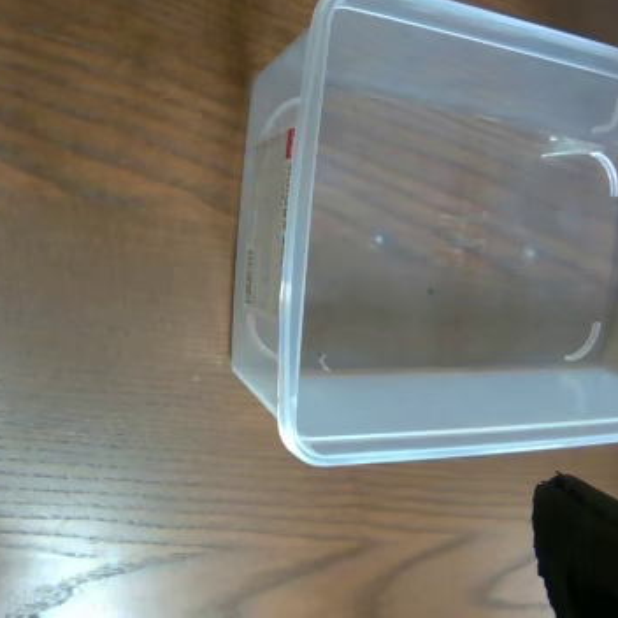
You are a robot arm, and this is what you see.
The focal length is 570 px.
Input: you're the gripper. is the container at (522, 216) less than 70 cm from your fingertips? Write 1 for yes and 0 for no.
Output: 1
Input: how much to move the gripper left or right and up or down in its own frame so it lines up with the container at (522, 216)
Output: 17.1 cm to the right / 4.2 cm down
